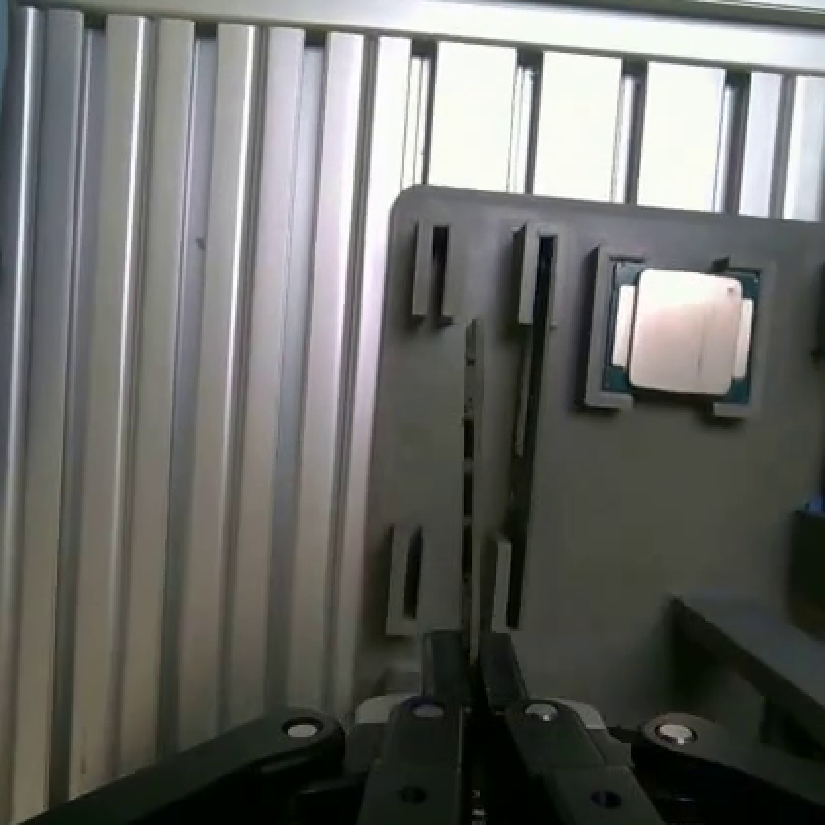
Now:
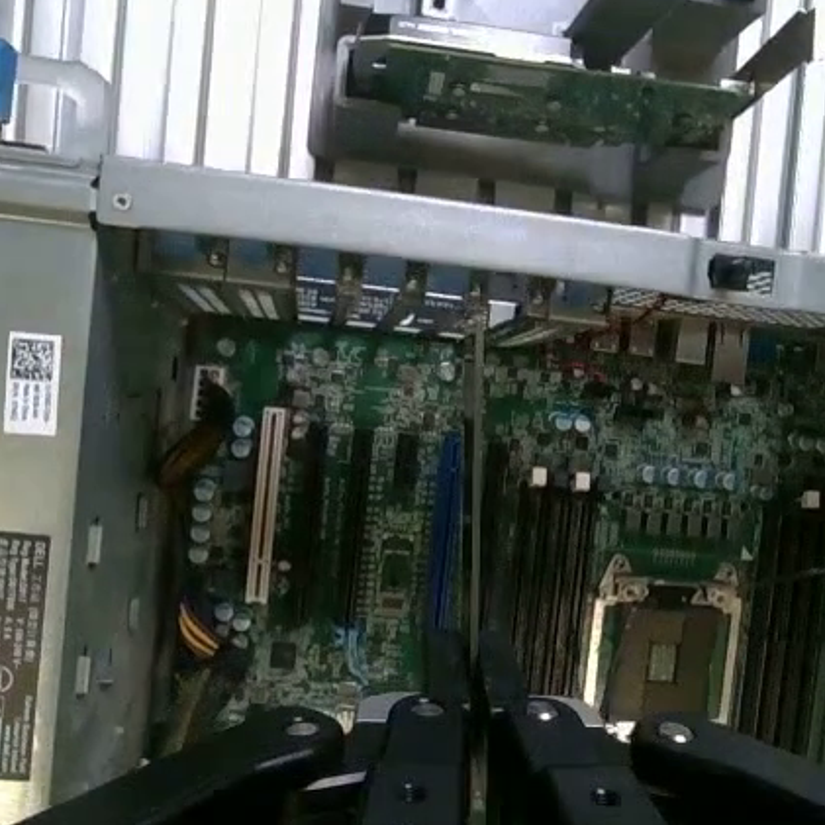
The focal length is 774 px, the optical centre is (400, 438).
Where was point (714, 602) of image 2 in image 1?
out of view
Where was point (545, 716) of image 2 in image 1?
on the gripper
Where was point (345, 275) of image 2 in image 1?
out of view
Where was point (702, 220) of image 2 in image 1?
out of view
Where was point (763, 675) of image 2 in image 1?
out of view
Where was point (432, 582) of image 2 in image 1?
out of view
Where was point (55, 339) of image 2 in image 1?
out of view
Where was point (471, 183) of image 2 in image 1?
hidden
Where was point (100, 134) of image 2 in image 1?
out of view
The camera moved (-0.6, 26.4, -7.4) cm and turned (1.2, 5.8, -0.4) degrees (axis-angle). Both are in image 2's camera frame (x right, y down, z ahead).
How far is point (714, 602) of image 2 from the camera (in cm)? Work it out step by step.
In image 1: out of view, so can't triangulate
Depth by eye ≈ 37.6 cm
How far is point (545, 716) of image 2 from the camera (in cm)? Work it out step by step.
In image 1: it moves with the camera, so can't triangulate
Depth by eye ≈ 11.1 cm
